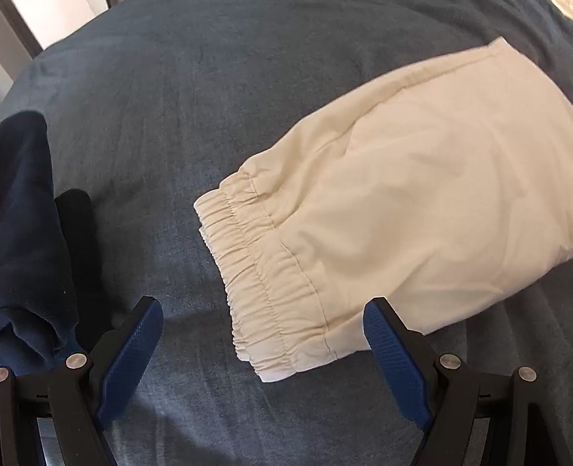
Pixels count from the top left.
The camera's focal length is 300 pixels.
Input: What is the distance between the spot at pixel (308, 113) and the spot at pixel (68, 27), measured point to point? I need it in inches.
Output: Looks like 71 in.
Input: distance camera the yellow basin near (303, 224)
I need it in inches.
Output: This photo doesn't show any yellow basin.
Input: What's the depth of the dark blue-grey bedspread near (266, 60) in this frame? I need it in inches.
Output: Roughly 12 in from the viewpoint.
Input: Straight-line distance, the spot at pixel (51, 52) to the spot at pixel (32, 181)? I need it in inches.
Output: approx 45 in
